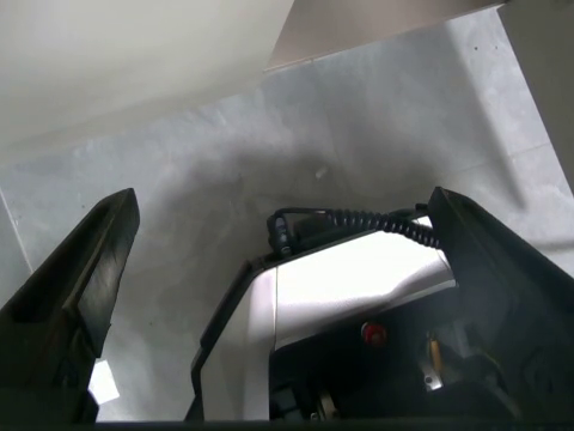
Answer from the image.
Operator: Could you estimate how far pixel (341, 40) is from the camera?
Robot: 50.6 centimetres
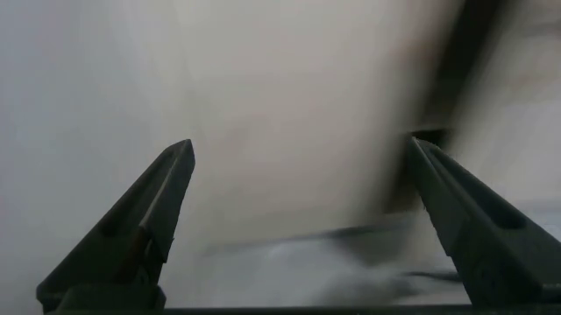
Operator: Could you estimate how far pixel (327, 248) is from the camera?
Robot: 79.6 centimetres
